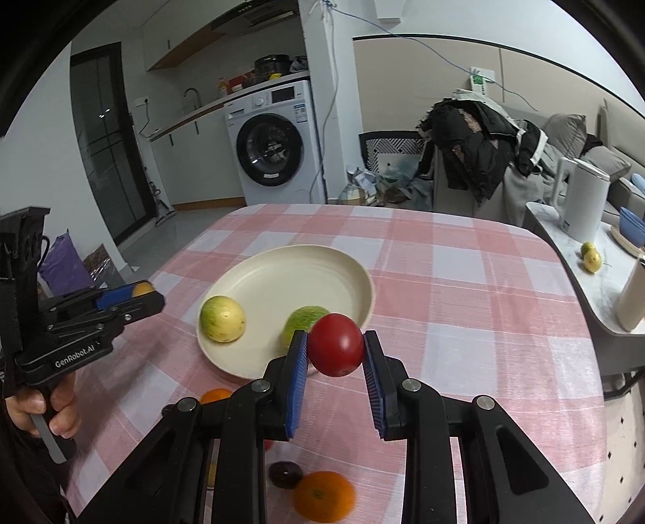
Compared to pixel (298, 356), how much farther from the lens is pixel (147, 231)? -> Pixel (147, 231) is 188.8 cm farther back.
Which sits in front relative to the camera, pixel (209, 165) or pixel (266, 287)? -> It's pixel (266, 287).
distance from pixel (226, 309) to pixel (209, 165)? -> About 198.3 cm apart.
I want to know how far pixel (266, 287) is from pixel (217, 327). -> Roughly 9.4 cm in a straight line.
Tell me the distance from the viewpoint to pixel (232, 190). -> Looks like 180.7 cm.
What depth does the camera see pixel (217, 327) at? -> The depth is 21.9 cm.
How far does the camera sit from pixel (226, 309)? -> Roughly 22.6 cm from the viewpoint.
